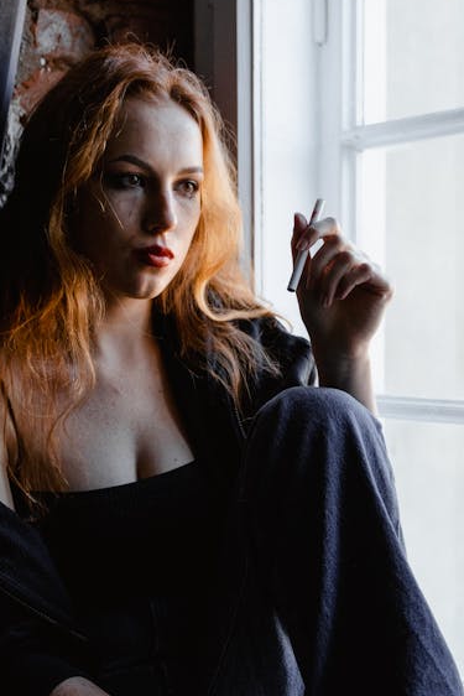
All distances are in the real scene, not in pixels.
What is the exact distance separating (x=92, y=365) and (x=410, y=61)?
2.81 feet

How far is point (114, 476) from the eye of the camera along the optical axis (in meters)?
1.39

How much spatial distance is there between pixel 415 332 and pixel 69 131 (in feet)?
3.07

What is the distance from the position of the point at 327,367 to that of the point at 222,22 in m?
0.59

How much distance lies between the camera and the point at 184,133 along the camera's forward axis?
1426 mm

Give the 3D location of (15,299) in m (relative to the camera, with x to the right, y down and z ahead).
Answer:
(-0.27, -0.06, 1.41)

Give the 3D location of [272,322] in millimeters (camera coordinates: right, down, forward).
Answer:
(57, -35, 1604)

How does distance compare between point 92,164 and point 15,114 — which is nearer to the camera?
point 92,164

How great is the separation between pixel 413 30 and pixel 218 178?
610mm

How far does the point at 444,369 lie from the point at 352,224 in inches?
21.4

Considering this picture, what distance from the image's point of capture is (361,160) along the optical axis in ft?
5.88

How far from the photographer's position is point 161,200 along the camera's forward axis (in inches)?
54.5

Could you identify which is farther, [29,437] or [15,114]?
[15,114]

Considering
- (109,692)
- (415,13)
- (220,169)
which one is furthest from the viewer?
(415,13)

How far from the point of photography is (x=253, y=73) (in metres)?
1.74

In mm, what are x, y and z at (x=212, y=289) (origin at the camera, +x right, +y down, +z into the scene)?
(-28, -82, 1601)

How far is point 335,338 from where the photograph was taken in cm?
150

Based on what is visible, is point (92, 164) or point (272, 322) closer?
point (92, 164)

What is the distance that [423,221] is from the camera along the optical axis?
223 cm

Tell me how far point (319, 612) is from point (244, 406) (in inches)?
16.5

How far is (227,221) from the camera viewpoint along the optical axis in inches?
62.2

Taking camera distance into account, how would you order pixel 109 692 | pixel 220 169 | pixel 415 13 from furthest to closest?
pixel 415 13
pixel 220 169
pixel 109 692

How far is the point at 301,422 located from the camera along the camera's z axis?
3.97ft
